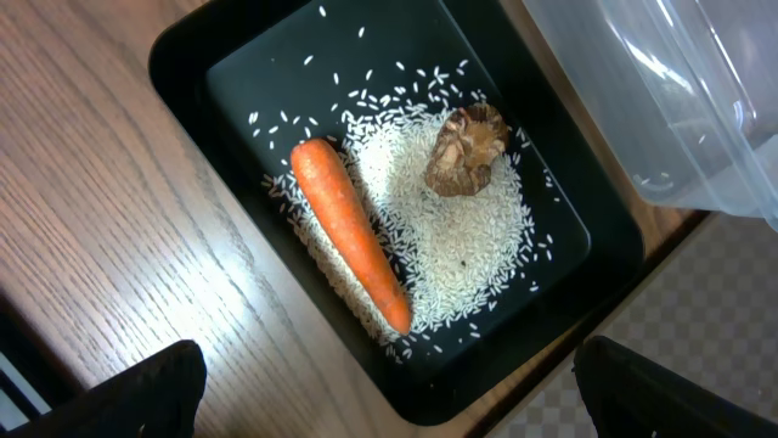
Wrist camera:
The carrot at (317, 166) sits 6.0 inches from the gripper's fingertips.
The distance separating the black tray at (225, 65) from the fingertips is 8.8 inches.
